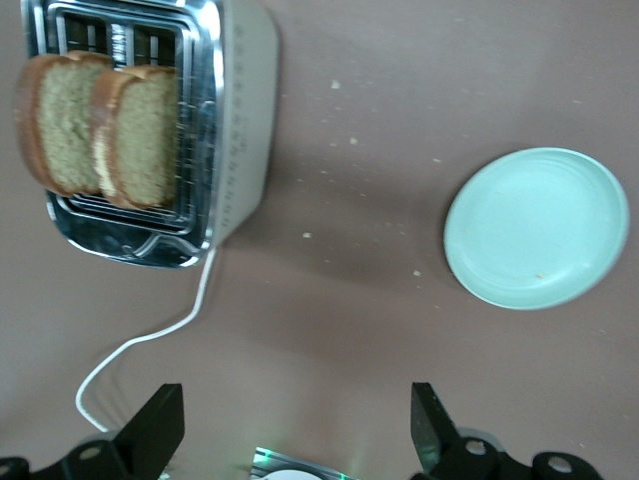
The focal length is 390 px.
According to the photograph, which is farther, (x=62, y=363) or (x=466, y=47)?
(x=62, y=363)

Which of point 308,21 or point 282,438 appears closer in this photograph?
point 308,21

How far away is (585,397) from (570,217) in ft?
0.906

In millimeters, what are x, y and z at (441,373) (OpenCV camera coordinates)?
(171, 185, 555)

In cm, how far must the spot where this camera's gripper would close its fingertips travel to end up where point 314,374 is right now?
43.9

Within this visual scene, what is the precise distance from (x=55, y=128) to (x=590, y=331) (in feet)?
2.044

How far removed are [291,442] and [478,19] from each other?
0.646 metres

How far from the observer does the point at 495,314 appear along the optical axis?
1.682ft

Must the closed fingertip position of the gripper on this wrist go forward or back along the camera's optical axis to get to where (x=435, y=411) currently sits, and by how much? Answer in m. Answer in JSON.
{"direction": "back", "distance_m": 0.040}

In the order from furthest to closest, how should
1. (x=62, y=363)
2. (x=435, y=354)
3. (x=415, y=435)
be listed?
(x=62, y=363), (x=435, y=354), (x=415, y=435)

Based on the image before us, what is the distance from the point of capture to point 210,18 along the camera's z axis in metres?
0.264

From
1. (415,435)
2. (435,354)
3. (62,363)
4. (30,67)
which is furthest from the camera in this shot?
(62,363)

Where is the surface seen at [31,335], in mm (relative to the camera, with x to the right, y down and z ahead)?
(-472, 147, 622)

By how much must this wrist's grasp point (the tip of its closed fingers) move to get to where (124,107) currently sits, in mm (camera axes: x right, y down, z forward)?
(-123, -154, 95)

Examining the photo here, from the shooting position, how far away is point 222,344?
58.2 cm

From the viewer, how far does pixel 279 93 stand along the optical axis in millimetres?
445

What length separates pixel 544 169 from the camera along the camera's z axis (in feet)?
1.420

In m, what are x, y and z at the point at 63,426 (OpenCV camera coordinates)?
(-0.466, 0.327, 0.690)

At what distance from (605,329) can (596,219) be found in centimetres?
16.1

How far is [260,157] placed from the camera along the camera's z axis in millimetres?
422

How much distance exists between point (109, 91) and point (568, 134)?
1.470 feet

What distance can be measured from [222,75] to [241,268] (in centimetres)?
29.9

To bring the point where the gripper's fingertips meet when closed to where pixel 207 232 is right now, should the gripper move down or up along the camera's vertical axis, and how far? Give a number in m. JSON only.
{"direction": "up", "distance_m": 0.072}

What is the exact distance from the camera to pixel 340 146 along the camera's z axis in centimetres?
45.8

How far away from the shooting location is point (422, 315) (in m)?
0.525

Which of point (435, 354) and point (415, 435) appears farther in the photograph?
point (435, 354)

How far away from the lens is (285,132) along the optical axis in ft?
1.509
